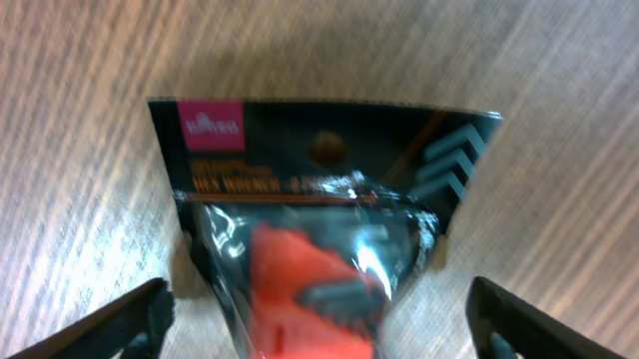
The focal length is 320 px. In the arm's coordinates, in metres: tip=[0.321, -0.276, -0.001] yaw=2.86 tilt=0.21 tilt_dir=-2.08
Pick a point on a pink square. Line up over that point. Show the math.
Pink square: pixel (212, 119)
Spot straight below the gripper: (316, 294)
Error right in the image ≈ -0.024 m
Error up in the image ≈ 0.051 m
Image right, in the arm's axes = (cos(yaw), sin(yaw)) = (cos(2.86), sin(2.86)) = (-0.961, 0.278)
Image up, in the arm's axes = (-sin(yaw), cos(yaw)) = (-0.278, -0.961)
Move = error right × image right + error up × image up = -0.024 × (-0.961, 0.278) + 0.051 × (-0.278, -0.961) = (0.009, -0.056) m
Goal = tip + move = (0.321, -0.276) + (0.009, -0.056) = (0.330, -0.332) m
Distance to move = √(0.009² + (-0.056)²) = 0.057 m
Lined up already (within 0.02 m)? 0.057 ≥ 0.02, so no
